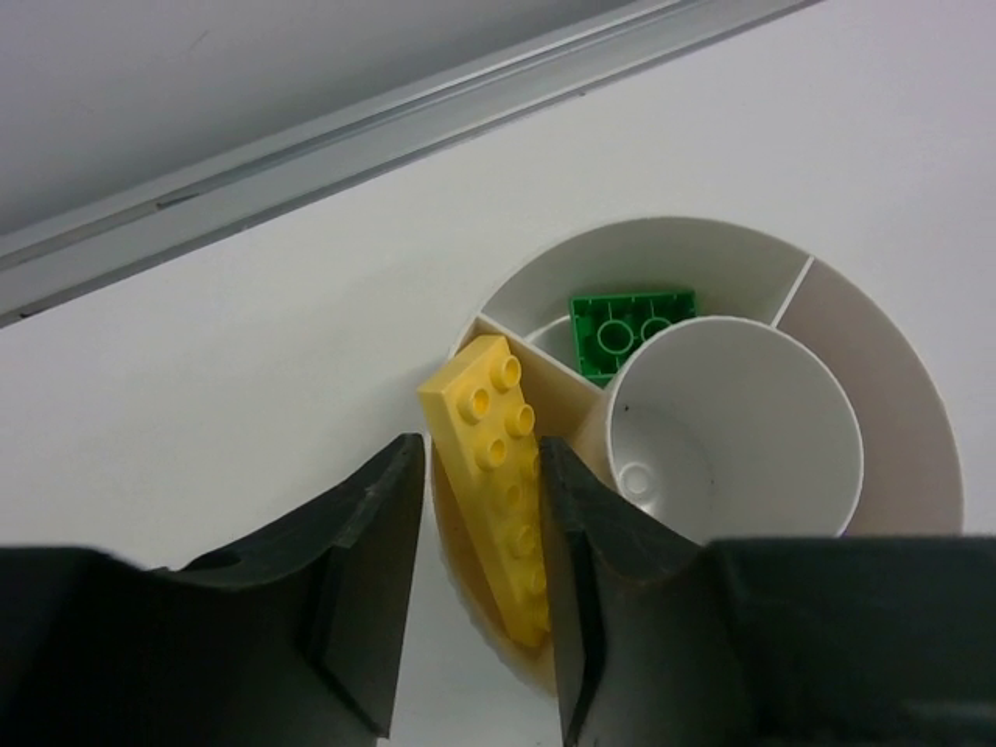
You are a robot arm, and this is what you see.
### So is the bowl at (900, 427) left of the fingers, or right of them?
right

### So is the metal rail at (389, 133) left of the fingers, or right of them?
left

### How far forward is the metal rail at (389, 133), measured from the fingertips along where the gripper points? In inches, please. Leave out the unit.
9

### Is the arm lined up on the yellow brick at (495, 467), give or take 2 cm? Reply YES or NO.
YES

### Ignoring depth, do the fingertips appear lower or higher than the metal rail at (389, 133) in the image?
lower

